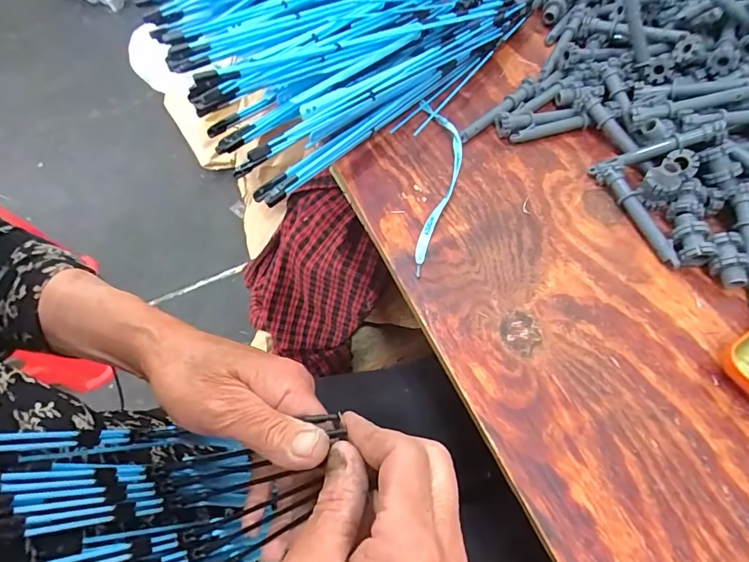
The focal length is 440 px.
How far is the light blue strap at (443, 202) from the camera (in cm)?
37.7
